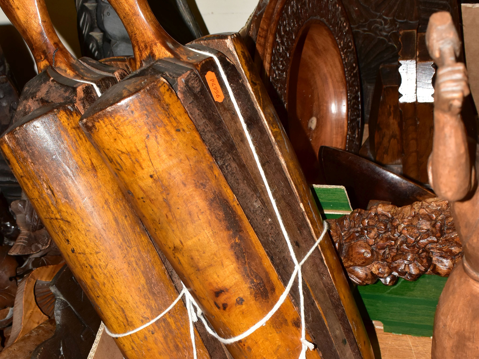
Input: depth of the green painted box at 384,298
Output: 80.3 centimeters
Input: How far would I have to move to get from the wooden disc at 310,67 to the green painted box at 384,298 in a straight line?
Output: 26.6 centimeters
Input: What is the distance between the camera and the wooden disc at 310,67?
Output: 89.4 centimeters
Input: Depth reading at the spot at 108,235?
Output: 62.2 centimeters
Input: How much is the distance from the spot at 449,188 to the spot at 328,290?
Output: 19.2 centimeters
Input: If you measured straight from the spot at 108,235 to the spot at 209,128 with a ruler, what would you get?
Output: 11.2 centimeters
Input: Need depth of the spot at 328,290 from the camera.
Output: 65.1 centimeters
Input: how about the spot at 449,188, is it farther than 20 centimeters from the camera
Output: Yes
